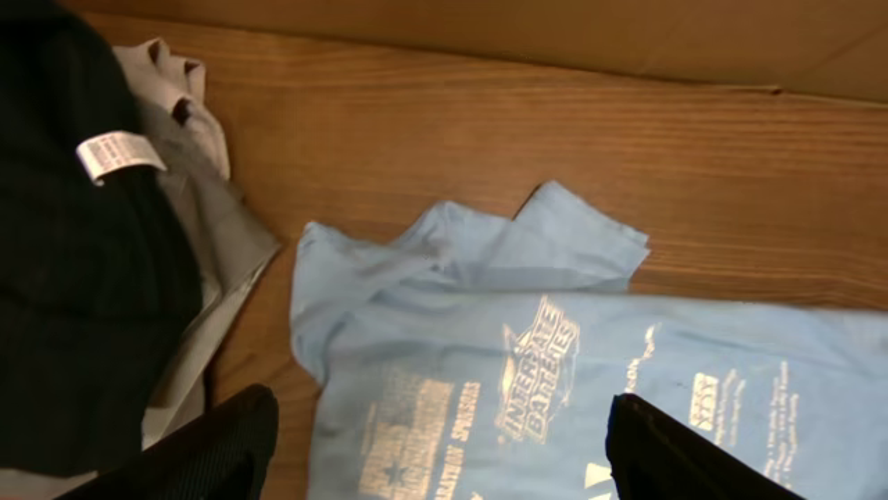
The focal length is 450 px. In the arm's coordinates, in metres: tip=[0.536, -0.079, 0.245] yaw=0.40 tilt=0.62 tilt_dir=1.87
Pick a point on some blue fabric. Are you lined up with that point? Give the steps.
Blue fabric: at (473, 338)
Spot straight below the gripper: (418, 346)
Error right in the picture ≈ 0.043 m
Error up in the picture ≈ 0.006 m
Picture right, in the arm's axes = (cos(yaw), sin(yaw)) = (cos(0.40), sin(0.40)) = (0.921, 0.389)
Picture up, in the arm's axes = (-sin(yaw), cos(yaw)) = (-0.389, 0.921)
Move = error right * picture right + error up * picture up = 0.043 * (0.921, 0.389) + 0.006 * (-0.389, 0.921) = (0.037, 0.022) m
Target = tip + move = (0.536, -0.079) + (0.037, 0.022) = (0.573, -0.057) m
Length of the move = sqrt(0.037^2 + 0.022^2) = 0.043 m
Lined up (within 0.02 m)? 0.043 >= 0.02, so no
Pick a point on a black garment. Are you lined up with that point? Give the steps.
Black garment: at (100, 279)
Spot straight below the gripper: (418, 346)
Error right in the picture ≈ -0.158 m
Error up in the picture ≈ 0.037 m
Picture right, in the arm's axes = (cos(yaw), sin(yaw)) = (cos(0.40), sin(0.40)) = (0.921, 0.389)
Picture up, in the arm's axes = (-sin(yaw), cos(yaw)) = (-0.389, 0.921)
Move = error right * picture right + error up * picture up = -0.158 * (0.921, 0.389) + 0.037 * (-0.389, 0.921) = (-0.160, -0.027) m
Target = tip + move = (0.536, -0.079) + (-0.160, -0.027) = (0.376, -0.106) m
Length of the move = sqrt((-0.160)^2 + (-0.027)^2) = 0.162 m
Lined up (within 0.02 m)? 0.162 >= 0.02, so no
